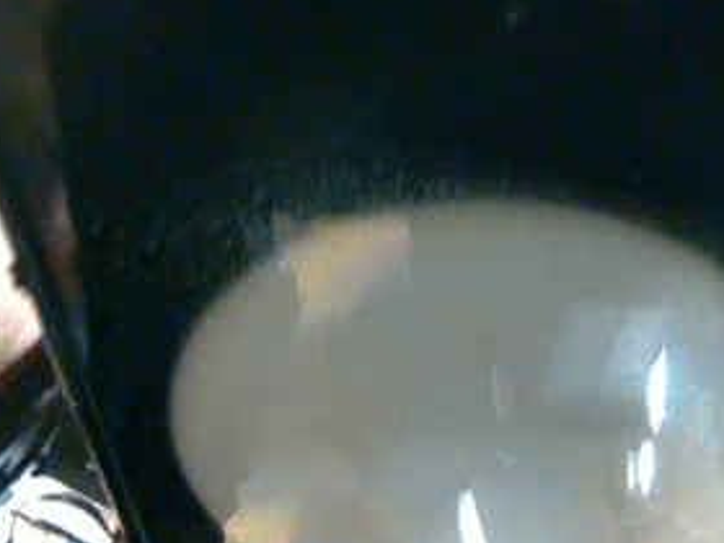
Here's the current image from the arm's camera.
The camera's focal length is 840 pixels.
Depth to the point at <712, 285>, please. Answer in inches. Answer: about 2.5 inches
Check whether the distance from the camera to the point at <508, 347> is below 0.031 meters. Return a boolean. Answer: false
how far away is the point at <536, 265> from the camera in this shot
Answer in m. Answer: about 0.066 meters
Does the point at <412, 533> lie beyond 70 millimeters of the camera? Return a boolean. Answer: true
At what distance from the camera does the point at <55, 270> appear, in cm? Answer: about 7.2 centimeters
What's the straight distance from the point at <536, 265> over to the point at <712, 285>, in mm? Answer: about 15 millimeters
